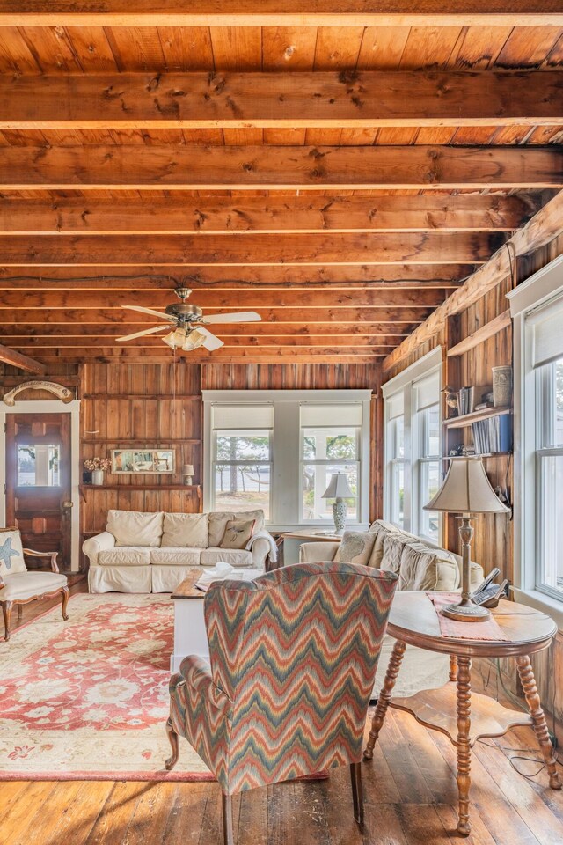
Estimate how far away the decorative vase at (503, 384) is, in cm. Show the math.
Opposite edges: (501, 365), (502, 407)
True span across the line of sight: about 26.6 cm
Apparent span = sqrt((502 - 501)^2 + (407 - 365)^2) = 42 px
Focal length: about 550 px
Depth = focal length * true span / apparent span = 550 * 26.6 / 42 = 348.3 cm
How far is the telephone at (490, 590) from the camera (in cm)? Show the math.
Opposite edges: (479, 606), (506, 579)
True span across the line of sight: about 18.8 cm
Apparent span = sqrt((506 - 479)^2 + (606 - 579)^2) = 38 px
Depth = focal length * true span / apparent span = 550 * 18.8 / 38 = 272.1 cm
